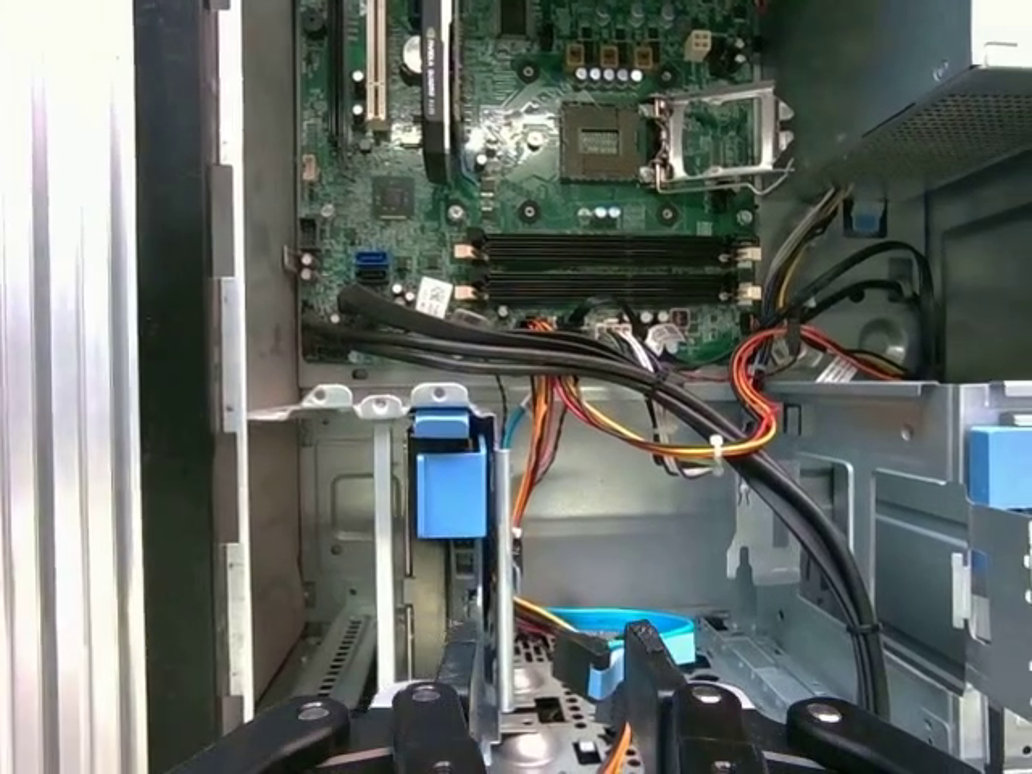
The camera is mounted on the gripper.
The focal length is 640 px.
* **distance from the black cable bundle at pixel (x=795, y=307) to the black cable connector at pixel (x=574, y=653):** 0.247 m
